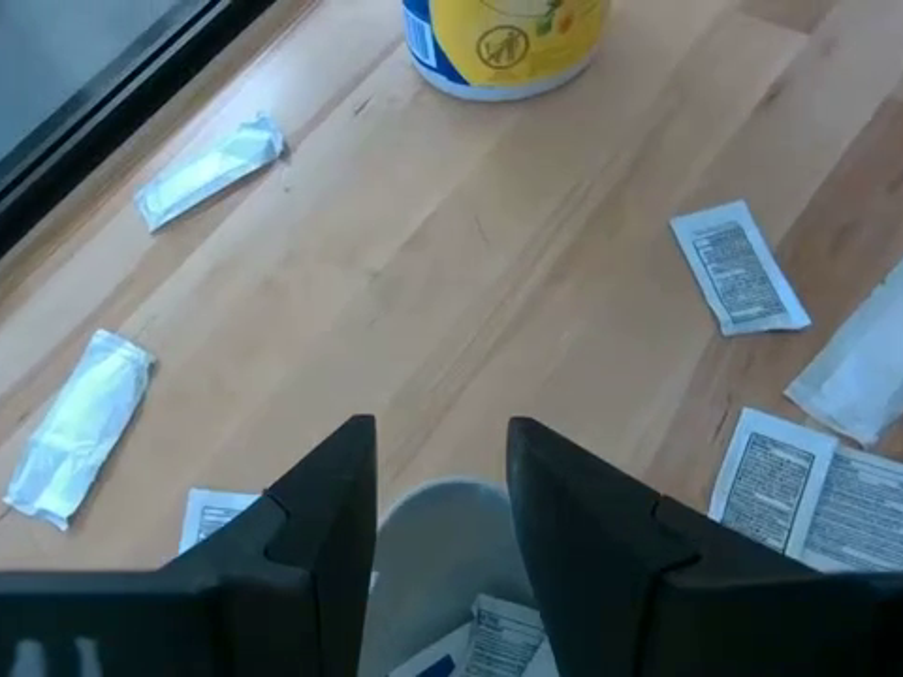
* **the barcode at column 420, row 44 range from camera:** 30.6 cm
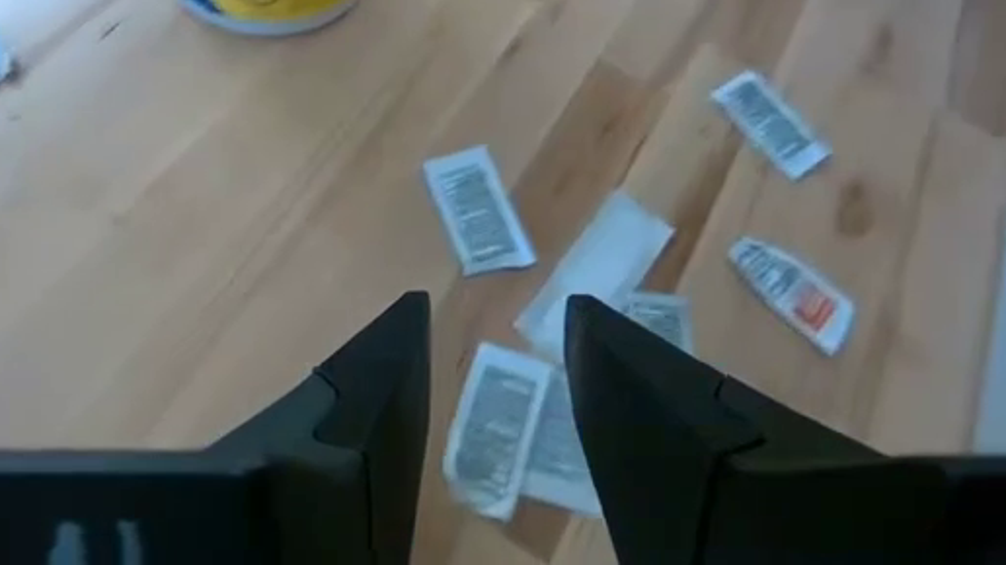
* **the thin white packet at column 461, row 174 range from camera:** 30.1 cm
